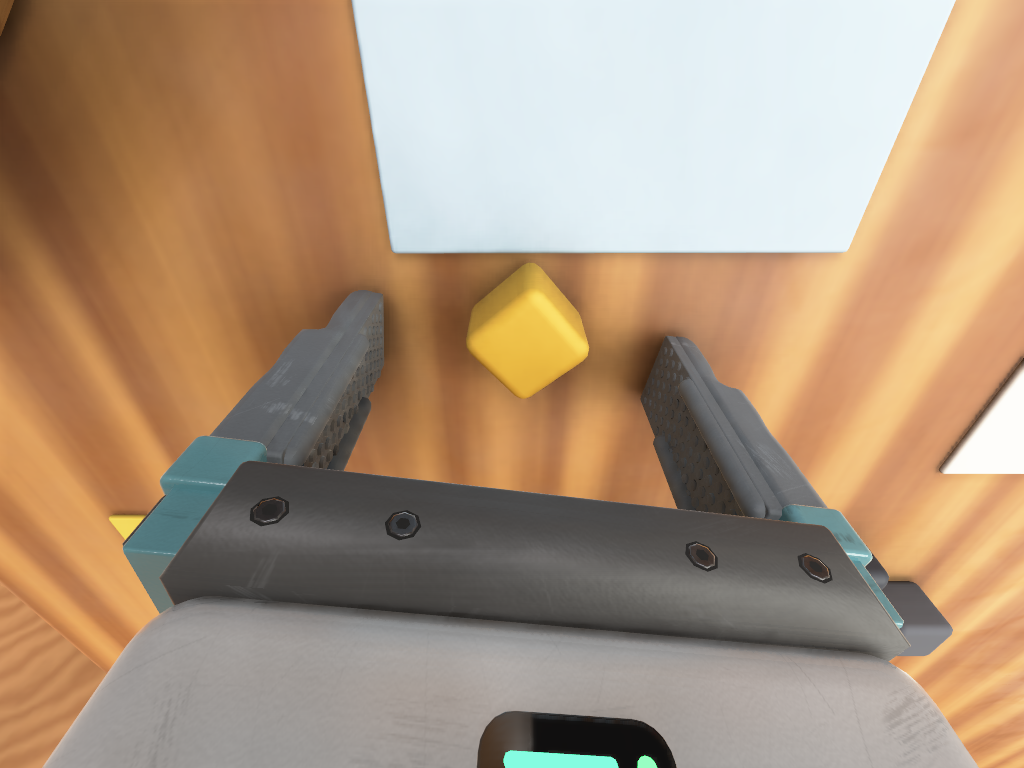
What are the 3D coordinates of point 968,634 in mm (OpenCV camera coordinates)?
(280, 154, 267)

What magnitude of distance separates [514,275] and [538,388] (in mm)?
35

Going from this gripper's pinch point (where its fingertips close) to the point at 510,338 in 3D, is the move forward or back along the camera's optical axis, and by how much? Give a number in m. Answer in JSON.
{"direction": "back", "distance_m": 0.031}

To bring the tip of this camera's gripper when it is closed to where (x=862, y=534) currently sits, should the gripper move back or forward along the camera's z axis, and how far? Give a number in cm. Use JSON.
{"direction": "forward", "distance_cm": 6.0}

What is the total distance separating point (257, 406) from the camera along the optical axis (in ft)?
0.29

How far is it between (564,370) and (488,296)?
0.03 metres

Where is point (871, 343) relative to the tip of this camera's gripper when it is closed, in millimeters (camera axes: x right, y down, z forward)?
(123, -2, 0)

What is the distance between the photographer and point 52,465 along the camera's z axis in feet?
0.62

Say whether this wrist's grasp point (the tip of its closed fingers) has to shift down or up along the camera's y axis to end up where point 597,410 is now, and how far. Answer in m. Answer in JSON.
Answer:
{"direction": "down", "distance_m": 0.022}

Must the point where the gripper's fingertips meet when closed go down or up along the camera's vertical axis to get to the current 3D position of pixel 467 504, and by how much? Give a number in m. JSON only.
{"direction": "down", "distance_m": 0.030}

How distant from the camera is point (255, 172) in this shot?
0.12 metres

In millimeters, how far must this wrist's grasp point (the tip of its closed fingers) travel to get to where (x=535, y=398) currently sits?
24

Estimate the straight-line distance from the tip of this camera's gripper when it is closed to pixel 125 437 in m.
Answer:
0.17

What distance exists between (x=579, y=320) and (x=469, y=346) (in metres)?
0.04

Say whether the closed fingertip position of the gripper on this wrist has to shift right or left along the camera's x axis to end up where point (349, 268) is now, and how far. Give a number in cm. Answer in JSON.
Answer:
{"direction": "left", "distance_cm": 5.5}

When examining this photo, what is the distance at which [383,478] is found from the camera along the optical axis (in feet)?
0.22

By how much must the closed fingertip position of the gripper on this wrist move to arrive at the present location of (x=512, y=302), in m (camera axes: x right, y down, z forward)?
(-0.003, -0.010, -0.034)

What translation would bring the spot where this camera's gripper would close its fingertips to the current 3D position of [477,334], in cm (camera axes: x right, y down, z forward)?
(-1.3, -0.2, -3.0)

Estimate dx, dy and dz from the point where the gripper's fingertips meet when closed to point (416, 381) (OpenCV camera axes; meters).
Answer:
(-0.039, 0.011, 0.011)

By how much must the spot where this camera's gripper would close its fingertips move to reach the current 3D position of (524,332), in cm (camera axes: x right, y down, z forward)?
(0.0, -0.2, -3.3)
